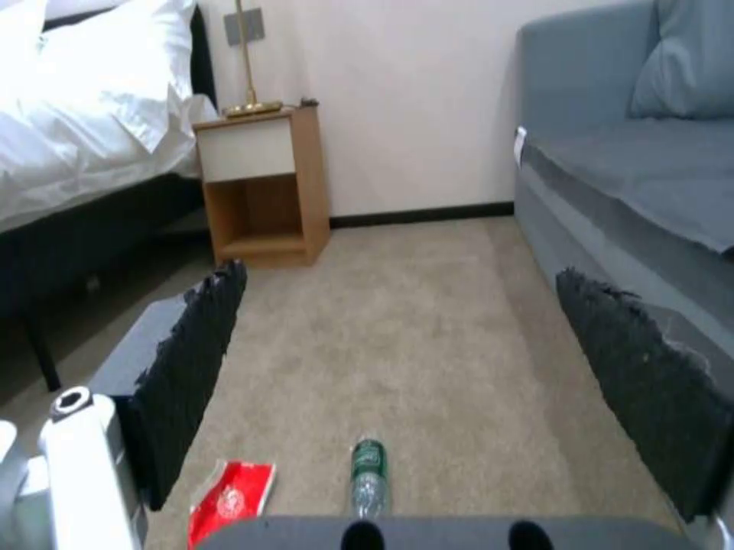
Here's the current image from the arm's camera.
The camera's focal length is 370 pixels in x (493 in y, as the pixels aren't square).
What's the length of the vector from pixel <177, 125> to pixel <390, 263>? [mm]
792 millimetres
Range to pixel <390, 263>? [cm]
136.1 centimetres
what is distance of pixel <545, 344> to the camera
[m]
0.855 metres
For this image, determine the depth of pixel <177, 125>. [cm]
120.2 centimetres
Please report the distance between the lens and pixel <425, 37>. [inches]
59.7 inches
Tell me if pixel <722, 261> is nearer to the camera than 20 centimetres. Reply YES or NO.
NO
